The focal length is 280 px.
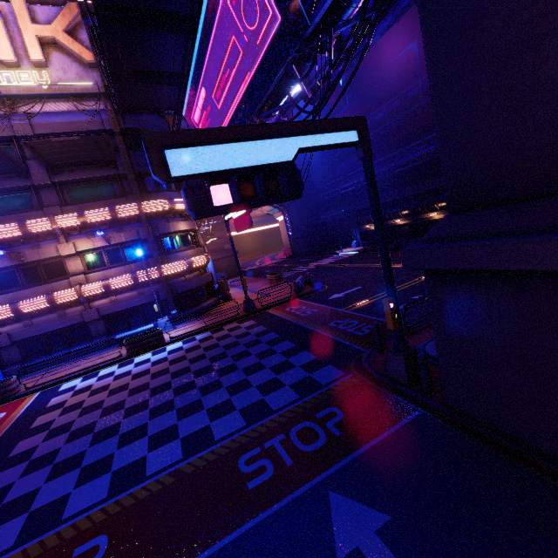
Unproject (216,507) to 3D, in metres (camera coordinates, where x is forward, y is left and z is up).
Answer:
(5.75, 1.28, -4.71)

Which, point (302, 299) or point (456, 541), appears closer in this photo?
point (456, 541)

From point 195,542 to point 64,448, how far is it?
22.6ft

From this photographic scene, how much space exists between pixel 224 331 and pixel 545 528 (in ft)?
50.5

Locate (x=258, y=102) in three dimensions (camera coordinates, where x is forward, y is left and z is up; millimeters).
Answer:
(12500, 918, 7910)

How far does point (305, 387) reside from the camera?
30.4ft

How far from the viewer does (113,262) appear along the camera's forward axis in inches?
810

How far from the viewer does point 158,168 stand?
17.0ft

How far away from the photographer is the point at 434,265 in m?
5.52

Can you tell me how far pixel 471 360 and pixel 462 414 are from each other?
1509 mm

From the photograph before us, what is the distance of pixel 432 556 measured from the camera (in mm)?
4109

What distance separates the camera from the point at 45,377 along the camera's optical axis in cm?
1661

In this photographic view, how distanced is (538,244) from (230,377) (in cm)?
1030

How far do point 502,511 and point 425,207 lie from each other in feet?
106

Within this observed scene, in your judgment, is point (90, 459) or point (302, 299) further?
point (302, 299)

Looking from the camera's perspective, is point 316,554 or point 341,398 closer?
point 316,554

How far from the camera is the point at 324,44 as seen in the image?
965 cm

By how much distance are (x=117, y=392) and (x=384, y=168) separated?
1339 inches

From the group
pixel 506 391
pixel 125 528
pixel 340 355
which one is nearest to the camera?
pixel 506 391

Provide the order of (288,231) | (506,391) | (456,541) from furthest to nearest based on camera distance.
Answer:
(288,231) > (506,391) > (456,541)

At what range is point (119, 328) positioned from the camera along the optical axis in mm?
20906

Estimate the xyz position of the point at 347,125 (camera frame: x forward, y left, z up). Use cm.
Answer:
(685, -168, 378)

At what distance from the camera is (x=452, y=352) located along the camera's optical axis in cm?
606
